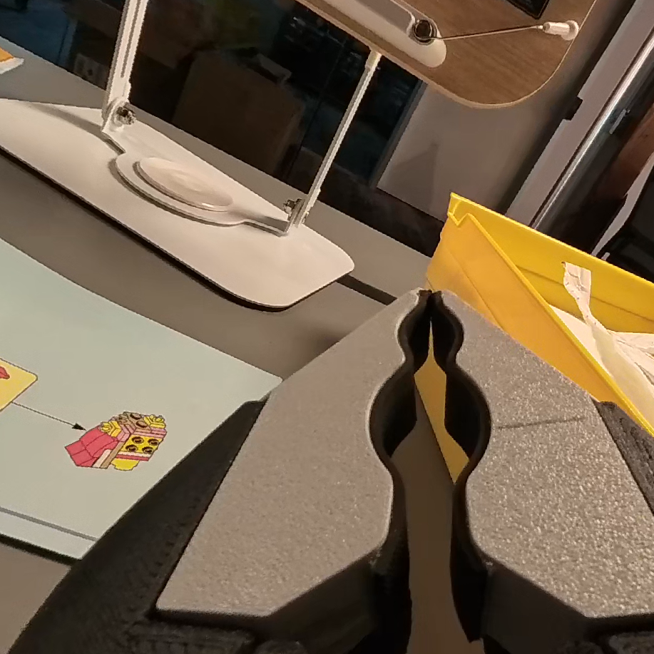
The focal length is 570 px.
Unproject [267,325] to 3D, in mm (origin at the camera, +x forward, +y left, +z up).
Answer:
(322, 27, 0)

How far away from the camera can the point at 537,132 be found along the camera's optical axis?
12.664 feet

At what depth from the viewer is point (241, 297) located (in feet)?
1.068

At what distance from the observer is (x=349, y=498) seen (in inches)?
3.10

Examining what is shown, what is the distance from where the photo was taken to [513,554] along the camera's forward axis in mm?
67

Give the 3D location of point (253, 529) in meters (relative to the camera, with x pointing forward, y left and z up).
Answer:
(0.077, 0.008, -0.026)

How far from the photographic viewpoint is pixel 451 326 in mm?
117

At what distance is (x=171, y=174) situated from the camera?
1.366ft

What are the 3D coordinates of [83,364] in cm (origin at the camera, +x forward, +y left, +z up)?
(23.5, 8.6, -1.5)

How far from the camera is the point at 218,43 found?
3318mm

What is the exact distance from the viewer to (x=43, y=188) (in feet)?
1.121

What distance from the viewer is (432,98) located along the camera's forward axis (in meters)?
3.803
